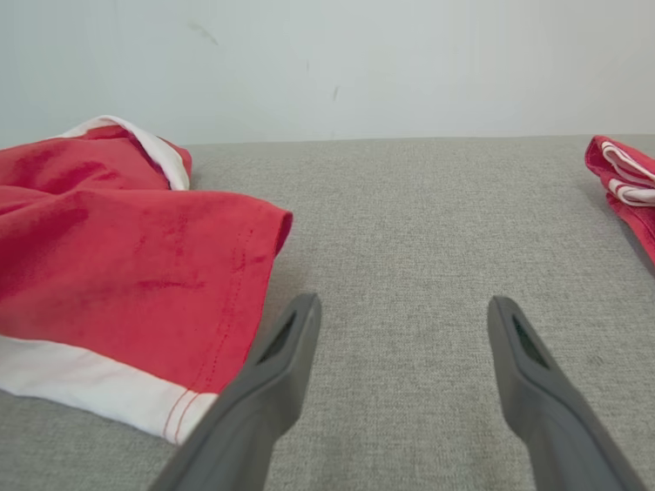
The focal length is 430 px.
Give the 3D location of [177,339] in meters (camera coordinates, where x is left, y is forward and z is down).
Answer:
(0.058, 0.183, 0.037)

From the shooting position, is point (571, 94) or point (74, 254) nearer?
point (74, 254)

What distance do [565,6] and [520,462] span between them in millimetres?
532

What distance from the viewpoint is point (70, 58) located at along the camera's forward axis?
627 millimetres

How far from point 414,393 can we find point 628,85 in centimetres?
55.2

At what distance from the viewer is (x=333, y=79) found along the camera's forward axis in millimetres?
573

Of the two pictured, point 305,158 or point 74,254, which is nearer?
point 74,254

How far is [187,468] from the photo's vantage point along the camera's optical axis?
0.068 meters

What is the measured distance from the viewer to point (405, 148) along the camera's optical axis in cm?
35.6

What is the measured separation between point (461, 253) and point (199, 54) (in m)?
0.502

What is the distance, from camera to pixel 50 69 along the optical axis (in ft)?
2.107

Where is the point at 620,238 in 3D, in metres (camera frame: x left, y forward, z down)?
(-0.162, 0.215, -0.004)

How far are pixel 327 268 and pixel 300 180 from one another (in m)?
0.110

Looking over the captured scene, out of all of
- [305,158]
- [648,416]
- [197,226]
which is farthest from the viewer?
[305,158]

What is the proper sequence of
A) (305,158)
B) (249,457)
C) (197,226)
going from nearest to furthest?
(249,457), (197,226), (305,158)

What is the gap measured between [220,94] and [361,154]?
337mm

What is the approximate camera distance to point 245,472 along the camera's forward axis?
72 millimetres

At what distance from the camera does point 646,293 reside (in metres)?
0.182

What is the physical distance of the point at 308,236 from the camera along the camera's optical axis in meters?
0.255

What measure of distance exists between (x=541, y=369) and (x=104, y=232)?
17.7cm

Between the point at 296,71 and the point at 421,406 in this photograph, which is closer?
the point at 421,406

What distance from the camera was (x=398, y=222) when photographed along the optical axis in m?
0.256

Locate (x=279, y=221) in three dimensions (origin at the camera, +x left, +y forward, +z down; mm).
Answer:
(19, 184, -10)
